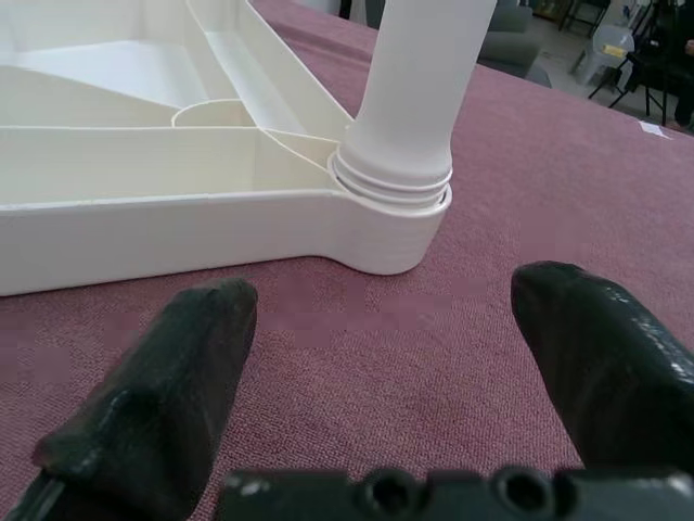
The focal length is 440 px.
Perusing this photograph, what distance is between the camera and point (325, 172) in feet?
0.602

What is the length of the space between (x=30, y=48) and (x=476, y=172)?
32.8 centimetres

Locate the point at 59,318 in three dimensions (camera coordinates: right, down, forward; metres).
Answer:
(-0.103, 0.022, 0.153)

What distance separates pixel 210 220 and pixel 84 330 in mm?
58

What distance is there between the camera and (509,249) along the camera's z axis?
0.245m

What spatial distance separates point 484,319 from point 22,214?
17.7 centimetres

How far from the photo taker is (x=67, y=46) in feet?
1.052

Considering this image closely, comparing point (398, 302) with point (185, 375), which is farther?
point (398, 302)

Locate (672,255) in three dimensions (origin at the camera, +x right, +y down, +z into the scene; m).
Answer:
(0.207, 0.000, 0.279)

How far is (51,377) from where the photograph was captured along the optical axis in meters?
0.137

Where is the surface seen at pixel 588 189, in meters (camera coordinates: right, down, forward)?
(0.182, -0.050, 0.333)

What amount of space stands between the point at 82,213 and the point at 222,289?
8.2 cm

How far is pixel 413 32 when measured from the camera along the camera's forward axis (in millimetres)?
145

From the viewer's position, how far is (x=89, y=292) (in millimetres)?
164

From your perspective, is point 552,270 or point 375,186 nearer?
point 552,270

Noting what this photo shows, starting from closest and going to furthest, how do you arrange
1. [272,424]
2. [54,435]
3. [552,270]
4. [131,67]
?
1. [54,435]
2. [552,270]
3. [272,424]
4. [131,67]

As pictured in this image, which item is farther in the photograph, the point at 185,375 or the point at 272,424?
the point at 272,424

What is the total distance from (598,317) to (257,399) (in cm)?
10.8

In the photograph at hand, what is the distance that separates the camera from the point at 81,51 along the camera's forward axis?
1.052 ft

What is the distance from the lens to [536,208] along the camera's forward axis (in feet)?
0.951

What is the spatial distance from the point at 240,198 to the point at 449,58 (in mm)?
88

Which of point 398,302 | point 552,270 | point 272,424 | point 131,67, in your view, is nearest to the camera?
point 552,270

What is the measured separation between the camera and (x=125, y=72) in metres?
0.308
